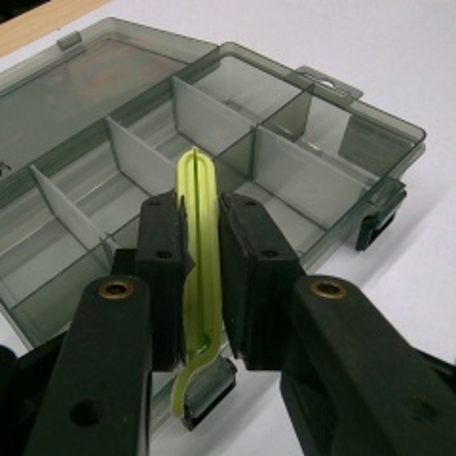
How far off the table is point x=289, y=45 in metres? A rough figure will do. It's 0.00 metres up.
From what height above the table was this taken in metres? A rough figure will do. It's 0.18 metres up.
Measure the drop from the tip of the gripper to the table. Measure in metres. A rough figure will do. I'd estimate 0.08 metres.
